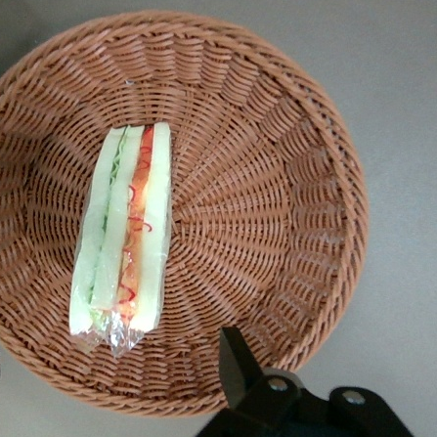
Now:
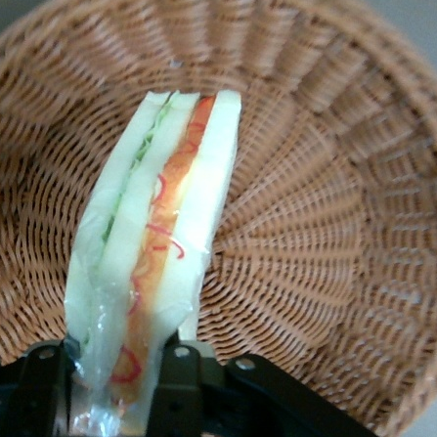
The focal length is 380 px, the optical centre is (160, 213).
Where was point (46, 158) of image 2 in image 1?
[42, 163]
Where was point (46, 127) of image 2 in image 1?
[39, 140]
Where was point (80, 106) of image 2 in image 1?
[63, 121]
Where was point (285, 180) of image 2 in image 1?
[221, 160]
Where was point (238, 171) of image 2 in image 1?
[184, 157]
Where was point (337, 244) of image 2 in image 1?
[268, 206]
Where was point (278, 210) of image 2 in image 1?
[217, 184]
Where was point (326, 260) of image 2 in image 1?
[260, 219]
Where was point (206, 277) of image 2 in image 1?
[171, 240]
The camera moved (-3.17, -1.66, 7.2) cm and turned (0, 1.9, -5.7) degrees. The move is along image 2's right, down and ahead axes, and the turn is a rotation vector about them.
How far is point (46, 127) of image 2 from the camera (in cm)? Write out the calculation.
Match in image 1: (39, 140)
Lens distortion: small
Corrected for the turn = (39, 140) rotated by (0, -1.9, 5.7) degrees = (33, 127)
Disparity in x = 33 - 46 = -13 px
Pixels from centre = 33 - 160 = -127 px
Depth = (focal length * move right - pixels from centre * move ahead) / disparity = (380 * (-3.17) - (-127) * 7.2) / (-13) = (-1204.6 - (-914.4)) / (-13) = -290.2 / (-13) = 22.3 cm
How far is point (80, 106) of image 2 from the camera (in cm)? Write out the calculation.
Match in image 1: (63, 121)
Lens distortion: small
Corrected for the turn = (63, 121) rotated by (0, -1.9, 5.7) degrees = (59, 110)
Disparity in x = 59 - 80 = -21 px
Pixels from centre = 59 - 160 = -101 px
Depth = (focal length * move right - pixels from centre * move ahead) / disparity = (380 * (-3.17) - (-101) * 7.2) / (-21) = (-1204.6 - (-727.2)) / (-21) = -477.4 / (-21) = 22.7 cm
